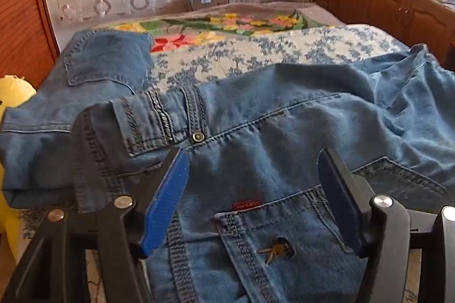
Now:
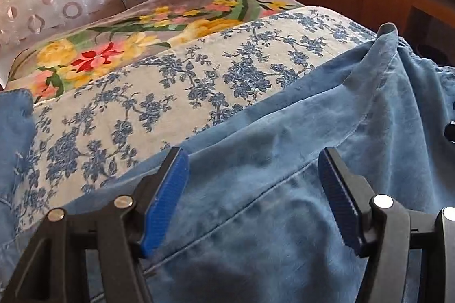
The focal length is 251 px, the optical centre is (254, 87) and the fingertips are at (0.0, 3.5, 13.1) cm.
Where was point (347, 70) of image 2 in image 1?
[386, 64]
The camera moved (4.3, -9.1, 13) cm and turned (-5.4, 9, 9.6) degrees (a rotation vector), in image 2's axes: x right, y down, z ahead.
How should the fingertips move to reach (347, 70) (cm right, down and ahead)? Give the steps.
In image 1: (386, 64)
Lens distortion: too large to triangulate
Depth ~ 27.3 cm
Right of the camera ~ 10.6 cm
Down from the camera ~ -1.9 cm
From the fingertips = (right, down, depth) - fingertips = (10.6, -1.9, 27.3) - (0.0, 3.5, 13.1) = (10.6, -5.4, 14.2) cm
Would closing now pinch that exact spot? no
